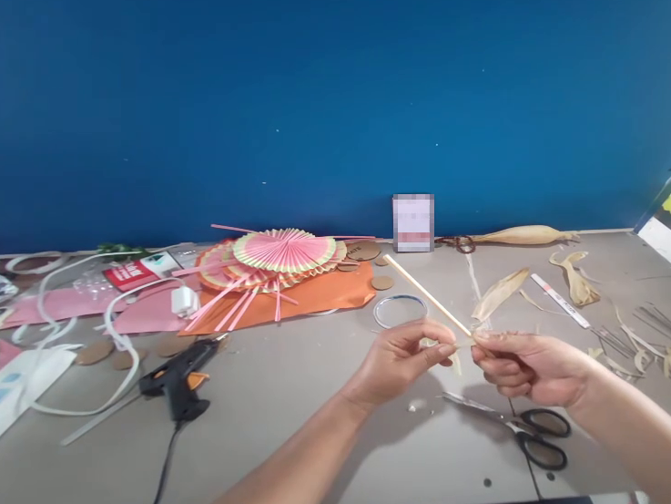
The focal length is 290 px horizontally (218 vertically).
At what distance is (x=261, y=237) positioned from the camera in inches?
23.51

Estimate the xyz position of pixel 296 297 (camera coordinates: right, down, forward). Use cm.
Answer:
(-5.7, 10.0, 54.7)

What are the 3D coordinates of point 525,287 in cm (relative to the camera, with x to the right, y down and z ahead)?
(32.2, 8.4, 44.5)

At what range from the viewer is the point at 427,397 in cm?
36.5

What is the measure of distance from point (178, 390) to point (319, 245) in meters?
0.31

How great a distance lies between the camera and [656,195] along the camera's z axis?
1.355ft

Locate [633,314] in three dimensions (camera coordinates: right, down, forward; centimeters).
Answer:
(45.9, 13.7, 35.8)

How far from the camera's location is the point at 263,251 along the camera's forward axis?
0.56 m

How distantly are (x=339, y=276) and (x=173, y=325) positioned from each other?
259 mm

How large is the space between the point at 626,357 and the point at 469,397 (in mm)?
230

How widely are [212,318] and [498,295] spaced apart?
46.2cm

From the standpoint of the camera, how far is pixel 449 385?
369mm

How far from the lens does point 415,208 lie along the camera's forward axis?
0.54 meters

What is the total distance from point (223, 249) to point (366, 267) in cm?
25.9

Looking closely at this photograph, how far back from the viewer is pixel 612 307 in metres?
0.38

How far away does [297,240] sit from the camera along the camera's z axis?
1.948 feet

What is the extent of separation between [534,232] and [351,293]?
0.39m

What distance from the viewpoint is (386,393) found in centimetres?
27.5
